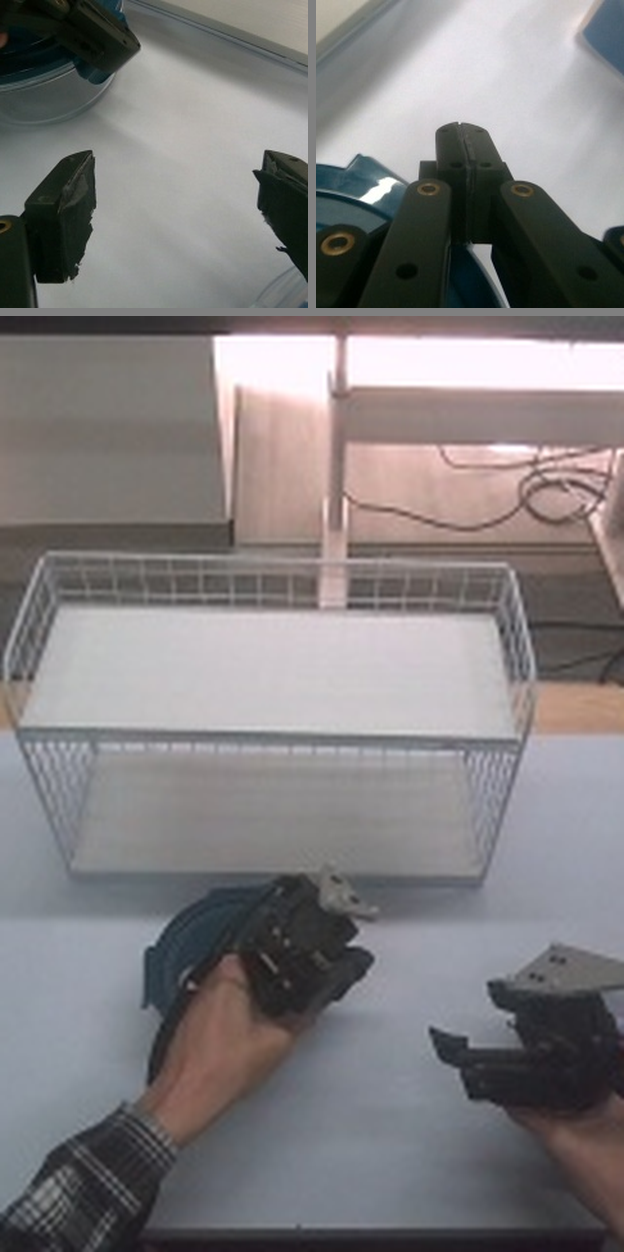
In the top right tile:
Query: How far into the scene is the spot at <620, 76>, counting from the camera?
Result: From where the picture was taken, the spot at <620, 76> is about 0.213 metres away.
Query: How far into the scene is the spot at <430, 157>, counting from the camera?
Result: From where the picture was taken, the spot at <430, 157> is about 0.171 metres away.
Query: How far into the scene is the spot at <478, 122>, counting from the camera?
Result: From where the picture was taken, the spot at <478, 122> is about 0.185 metres away.
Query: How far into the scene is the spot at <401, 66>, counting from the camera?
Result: From where the picture was taken, the spot at <401, 66> is about 0.191 metres away.
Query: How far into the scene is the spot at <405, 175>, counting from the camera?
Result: From where the picture was taken, the spot at <405, 175> is about 0.165 metres away.
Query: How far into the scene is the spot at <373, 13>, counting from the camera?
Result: From where the picture was taken, the spot at <373, 13> is about 0.197 metres away.
